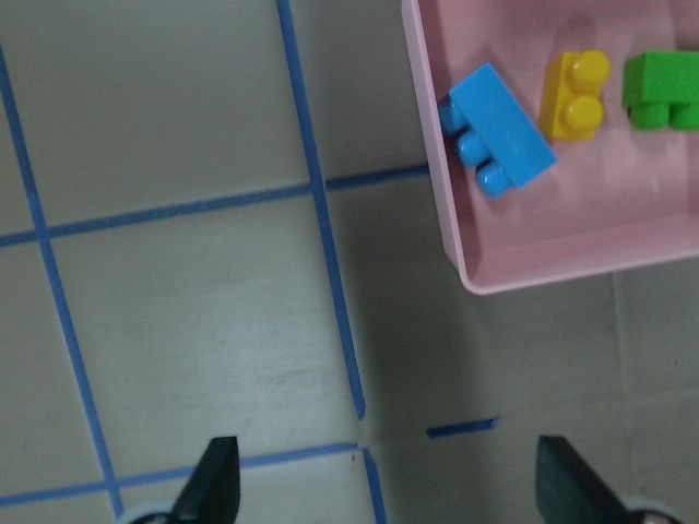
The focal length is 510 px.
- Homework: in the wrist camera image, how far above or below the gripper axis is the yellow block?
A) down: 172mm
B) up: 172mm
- B
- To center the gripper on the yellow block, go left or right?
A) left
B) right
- B
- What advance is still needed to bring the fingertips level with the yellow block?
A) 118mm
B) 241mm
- B
